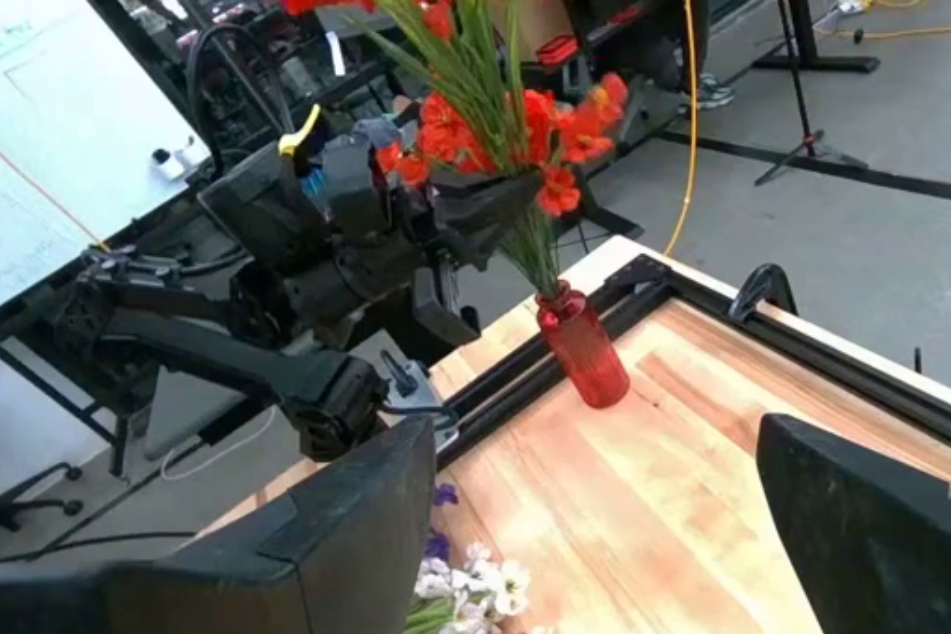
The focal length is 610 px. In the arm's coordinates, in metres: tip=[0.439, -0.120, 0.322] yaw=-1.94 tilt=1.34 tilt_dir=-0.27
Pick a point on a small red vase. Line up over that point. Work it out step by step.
Small red vase: pixel (567, 319)
Going straight down, the gripper lands: below the picture
Error right in the picture ~ -0.086 m
Error up in the picture ~ 0.366 m
Picture right, in the arm's axes = (cos(yaw), sin(yaw)) = (cos(-1.94), sin(-1.94)) = (-0.361, -0.933)
Picture up, in the arm's axes = (-sin(yaw), cos(yaw)) = (0.933, -0.361)
Move = error right * picture right + error up * picture up = -0.086 * (-0.361, -0.933) + 0.366 * (0.933, -0.361) = (0.373, -0.052) m
Target = tip + move = (0.439, -0.120) + (0.373, -0.052) = (0.812, -0.172) m
Distance to move = sqrt(0.373**2 + (-0.052)**2) = 0.377 m
Lined up before the move (within 0.02 m)? 0.377 >= 0.02, so no
